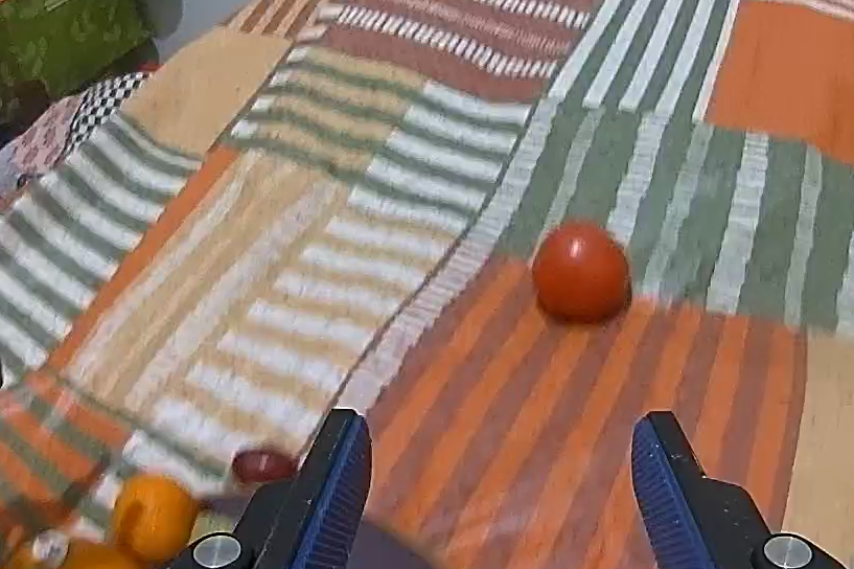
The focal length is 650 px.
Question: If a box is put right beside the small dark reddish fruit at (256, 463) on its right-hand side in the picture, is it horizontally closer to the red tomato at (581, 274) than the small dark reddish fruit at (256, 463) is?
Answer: Yes.

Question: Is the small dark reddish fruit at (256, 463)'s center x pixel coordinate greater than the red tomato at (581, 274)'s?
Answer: No.

